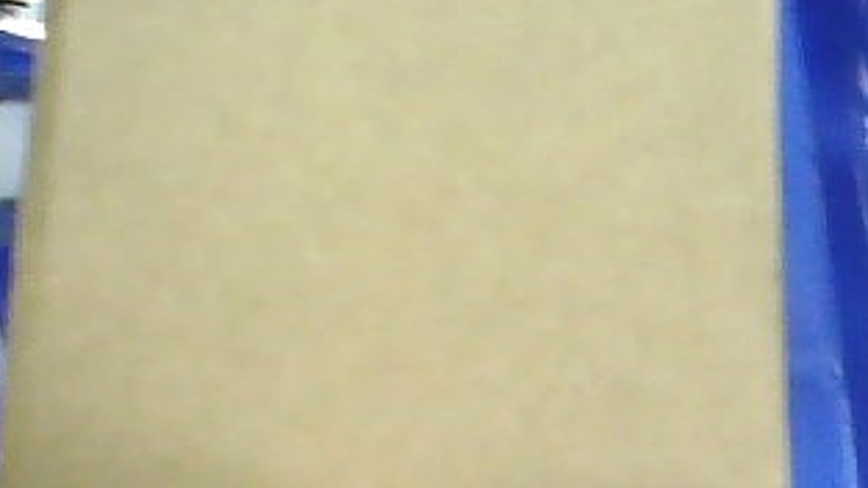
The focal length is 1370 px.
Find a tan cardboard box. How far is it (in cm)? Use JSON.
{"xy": [392, 225], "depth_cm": 9.3}
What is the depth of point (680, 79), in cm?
9.3
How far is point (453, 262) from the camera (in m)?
0.092
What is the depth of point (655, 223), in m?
0.091
